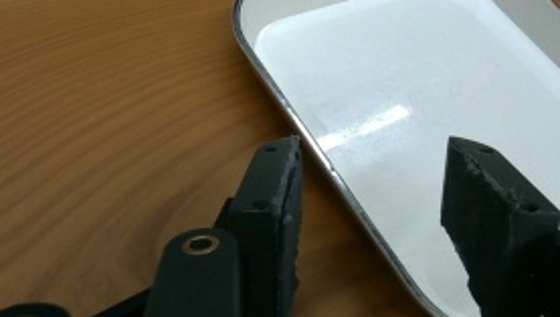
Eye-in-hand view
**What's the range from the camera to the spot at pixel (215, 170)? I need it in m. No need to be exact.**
0.15m

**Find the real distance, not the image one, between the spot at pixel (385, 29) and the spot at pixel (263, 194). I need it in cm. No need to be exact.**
15cm

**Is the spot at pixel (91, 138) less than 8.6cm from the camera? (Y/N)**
N

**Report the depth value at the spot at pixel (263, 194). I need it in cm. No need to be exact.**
8cm

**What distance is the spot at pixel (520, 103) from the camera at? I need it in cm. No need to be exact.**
19cm

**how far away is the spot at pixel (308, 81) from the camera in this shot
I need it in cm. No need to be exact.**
17cm

